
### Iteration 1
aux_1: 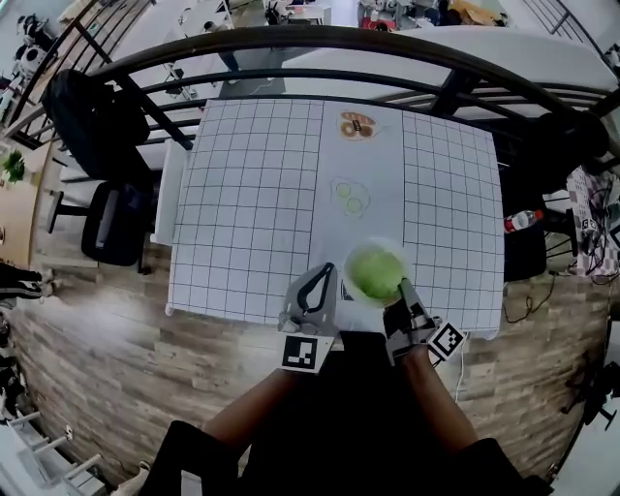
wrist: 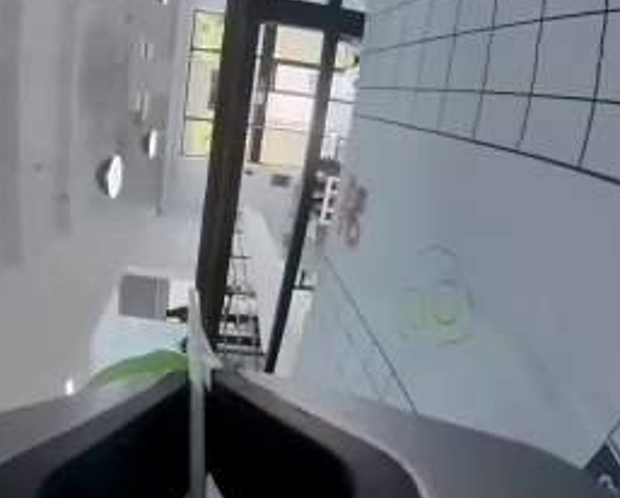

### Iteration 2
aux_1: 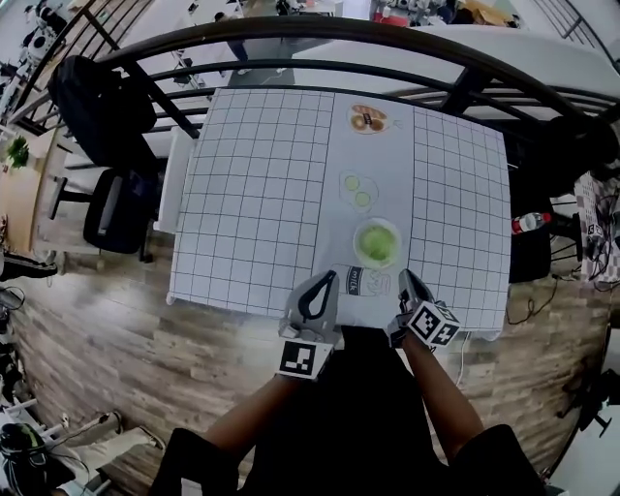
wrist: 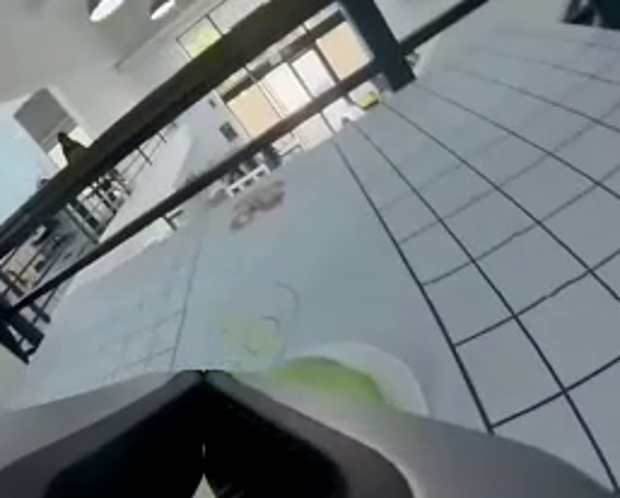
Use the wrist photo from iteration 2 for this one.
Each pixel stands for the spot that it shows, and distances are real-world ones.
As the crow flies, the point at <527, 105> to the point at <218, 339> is 18.6in.
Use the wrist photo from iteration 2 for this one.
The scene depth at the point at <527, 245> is 12.1in.
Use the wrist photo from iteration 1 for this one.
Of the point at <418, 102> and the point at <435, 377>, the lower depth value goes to the point at <435, 377>.
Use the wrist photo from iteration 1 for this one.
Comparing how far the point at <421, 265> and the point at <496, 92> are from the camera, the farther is the point at <421, 265>.
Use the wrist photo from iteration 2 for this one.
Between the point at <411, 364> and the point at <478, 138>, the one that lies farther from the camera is the point at <478, 138>.
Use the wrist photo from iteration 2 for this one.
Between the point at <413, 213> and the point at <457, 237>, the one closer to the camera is the point at <457, 237>.
